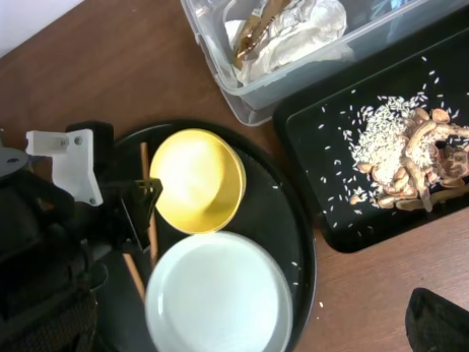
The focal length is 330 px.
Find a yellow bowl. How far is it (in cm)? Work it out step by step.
Position in the image: (196, 166)
Edge pixels: (197, 129), (197, 233)
Span in pixels = 233 - 129 = 104 px
Actual span ≈ 12.7 cm
Depth = focal length * actual span / span in pixels = 330 * 12.7 / 104 = 40.3 cm
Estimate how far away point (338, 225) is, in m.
0.390
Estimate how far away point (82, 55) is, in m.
0.502
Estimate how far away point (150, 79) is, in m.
0.469
